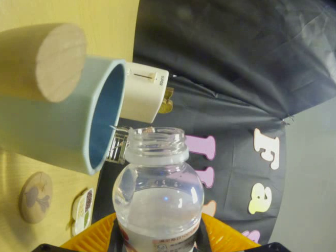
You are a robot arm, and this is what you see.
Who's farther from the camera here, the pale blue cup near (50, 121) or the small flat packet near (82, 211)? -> The small flat packet.
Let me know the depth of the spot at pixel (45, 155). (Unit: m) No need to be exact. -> 0.06 m.
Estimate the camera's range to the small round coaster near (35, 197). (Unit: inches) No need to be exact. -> 5 in.
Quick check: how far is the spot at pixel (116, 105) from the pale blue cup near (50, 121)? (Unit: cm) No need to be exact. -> 7 cm.
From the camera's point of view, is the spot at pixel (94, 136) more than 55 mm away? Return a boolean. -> True
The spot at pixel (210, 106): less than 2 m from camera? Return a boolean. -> True
